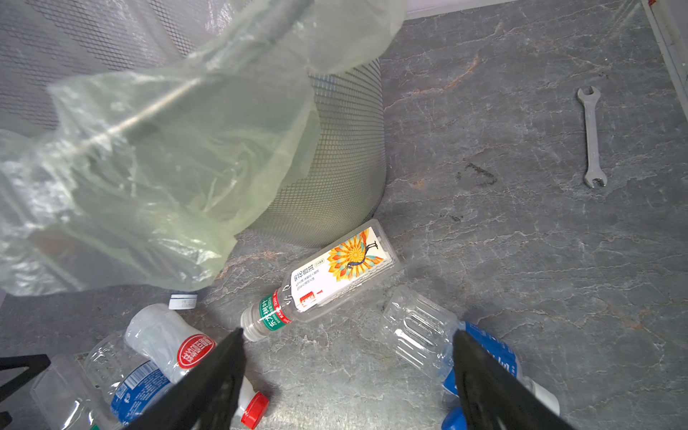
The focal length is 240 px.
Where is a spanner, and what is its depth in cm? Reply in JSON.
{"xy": [588, 99], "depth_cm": 32.0}
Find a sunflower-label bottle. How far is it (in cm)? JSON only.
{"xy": [349, 266], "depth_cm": 26.4}
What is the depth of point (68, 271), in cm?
9.2
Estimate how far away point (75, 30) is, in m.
0.189
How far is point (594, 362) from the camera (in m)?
0.244
